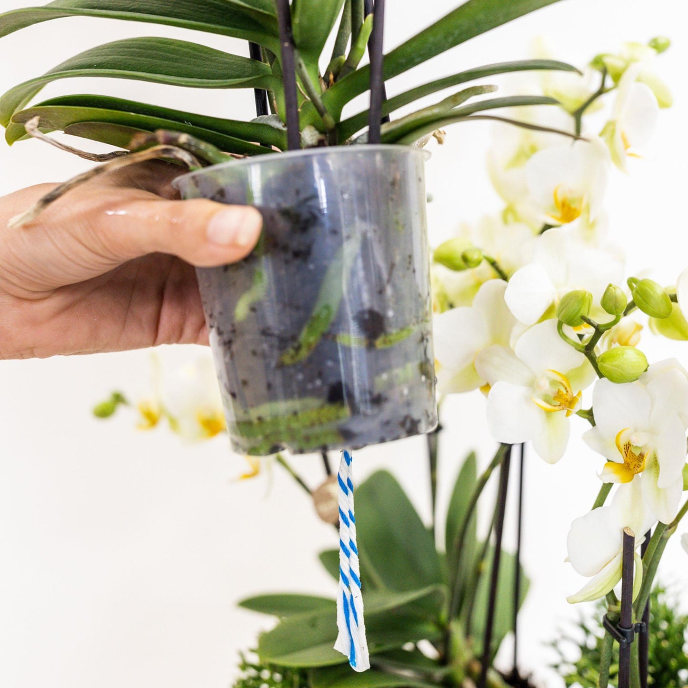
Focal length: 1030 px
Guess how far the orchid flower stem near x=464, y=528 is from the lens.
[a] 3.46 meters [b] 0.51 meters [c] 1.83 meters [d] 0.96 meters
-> [b]
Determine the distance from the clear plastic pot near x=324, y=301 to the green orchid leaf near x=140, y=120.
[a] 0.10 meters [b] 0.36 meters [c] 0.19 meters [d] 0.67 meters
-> [a]
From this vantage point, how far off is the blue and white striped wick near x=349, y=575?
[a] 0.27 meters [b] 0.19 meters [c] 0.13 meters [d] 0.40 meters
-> [d]
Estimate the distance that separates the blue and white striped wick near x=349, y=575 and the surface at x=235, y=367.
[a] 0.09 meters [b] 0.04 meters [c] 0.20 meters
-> [a]
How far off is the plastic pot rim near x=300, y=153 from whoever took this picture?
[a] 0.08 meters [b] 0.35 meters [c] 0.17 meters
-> [b]
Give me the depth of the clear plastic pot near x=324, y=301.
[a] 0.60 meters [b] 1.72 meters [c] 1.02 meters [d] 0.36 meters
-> [d]
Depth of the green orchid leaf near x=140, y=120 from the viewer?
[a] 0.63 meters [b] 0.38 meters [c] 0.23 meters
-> [b]
